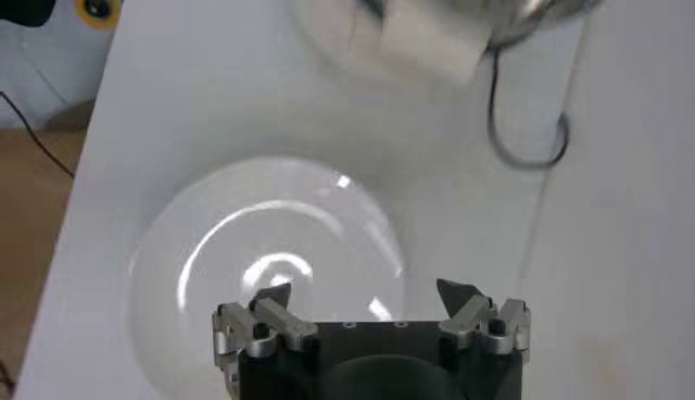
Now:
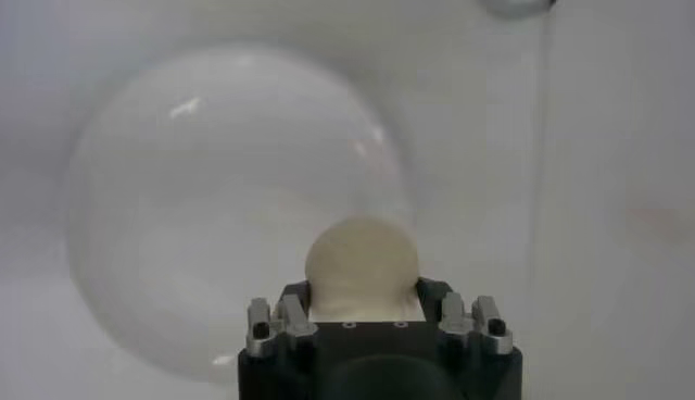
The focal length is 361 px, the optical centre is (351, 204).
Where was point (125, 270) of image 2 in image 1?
[176, 301]
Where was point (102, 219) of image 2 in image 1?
[168, 255]
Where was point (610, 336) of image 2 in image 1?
out of view
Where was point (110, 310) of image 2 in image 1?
[155, 332]
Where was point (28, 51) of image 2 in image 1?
[144, 108]
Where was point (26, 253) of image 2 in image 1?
[101, 271]
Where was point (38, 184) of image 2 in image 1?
[124, 216]
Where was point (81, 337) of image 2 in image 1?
[126, 350]
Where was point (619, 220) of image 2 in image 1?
[607, 344]
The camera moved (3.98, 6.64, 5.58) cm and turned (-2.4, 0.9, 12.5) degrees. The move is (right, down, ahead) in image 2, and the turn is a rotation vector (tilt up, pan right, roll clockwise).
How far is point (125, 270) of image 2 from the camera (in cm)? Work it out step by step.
Same point in image 1: (176, 301)
Lens distortion: small
With the camera's turn undone = (176, 301) rotated by (2.4, -0.9, -12.5) degrees = (195, 322)
Disparity in x = 195 − 125 = 70 px
Pixels from centre = 195 − 351 = -156 px
Depth = (focal length × move right − pixels from centre × move ahead) ÷ disparity = (361 × 3.98 − (-156) × 5.58) ÷ 70 = (1436.78 − (-870.48)) ÷ 70 = 2307.26 ÷ 70 = 33.0 cm
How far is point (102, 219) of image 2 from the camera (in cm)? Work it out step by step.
Same point in image 1: (168, 255)
Lens distortion: small
With the camera's turn undone = (168, 255) rotated by (2.4, -0.9, -12.5) degrees = (176, 279)
Disparity in x = 176 − 102 = 74 px
Pixels from centre = 176 − 351 = -175 px
Depth = (focal length × move right − pixels from centre × move ahead) ÷ disparity = (361 × 3.98 − (-175) × 5.58) ÷ 74 = (1436.78 − (-976.5)) ÷ 74 = 2413.28 ÷ 74 = 32.6 cm
